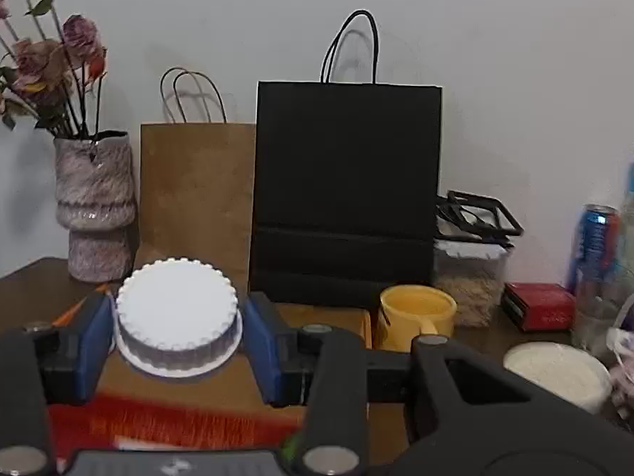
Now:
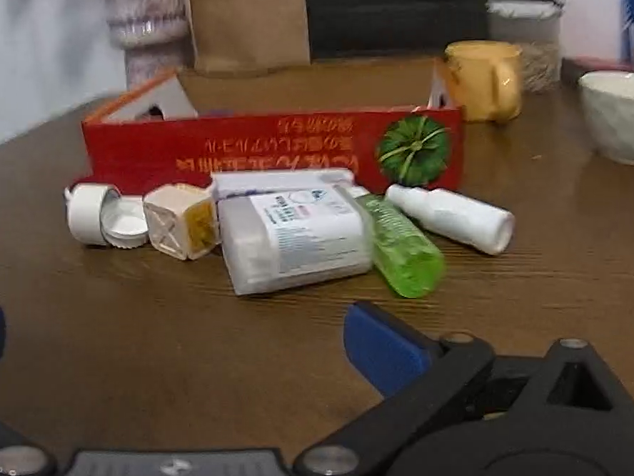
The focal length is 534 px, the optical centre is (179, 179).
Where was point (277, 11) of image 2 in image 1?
[223, 218]
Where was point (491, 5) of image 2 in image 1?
[438, 243]
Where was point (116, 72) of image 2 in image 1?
[62, 236]
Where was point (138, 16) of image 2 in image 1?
[85, 201]
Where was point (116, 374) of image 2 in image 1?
out of view
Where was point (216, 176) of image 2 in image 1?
[124, 441]
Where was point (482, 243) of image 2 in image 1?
out of view
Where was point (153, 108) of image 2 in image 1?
hidden
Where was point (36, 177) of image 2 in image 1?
out of view
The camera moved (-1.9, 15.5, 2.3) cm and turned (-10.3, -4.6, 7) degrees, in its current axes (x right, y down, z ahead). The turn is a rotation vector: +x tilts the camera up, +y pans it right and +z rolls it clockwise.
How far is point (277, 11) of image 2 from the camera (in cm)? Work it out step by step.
Match in image 1: (223, 218)
Lens distortion: too large to triangulate
Depth by eye ≈ 76.1 cm
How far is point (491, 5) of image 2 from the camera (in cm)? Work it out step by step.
Match in image 1: (438, 243)
Lens distortion: too large to triangulate
Depth by eye ≈ 58.8 cm
